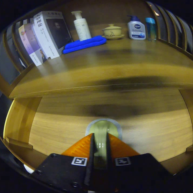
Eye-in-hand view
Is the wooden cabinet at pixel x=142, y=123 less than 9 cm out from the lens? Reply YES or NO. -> NO
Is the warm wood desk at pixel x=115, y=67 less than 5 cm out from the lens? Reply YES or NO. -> NO
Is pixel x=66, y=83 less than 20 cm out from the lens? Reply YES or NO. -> YES
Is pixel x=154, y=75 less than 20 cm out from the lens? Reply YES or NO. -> YES
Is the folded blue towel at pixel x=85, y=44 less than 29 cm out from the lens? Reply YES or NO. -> YES
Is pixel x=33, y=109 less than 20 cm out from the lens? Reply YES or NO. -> NO
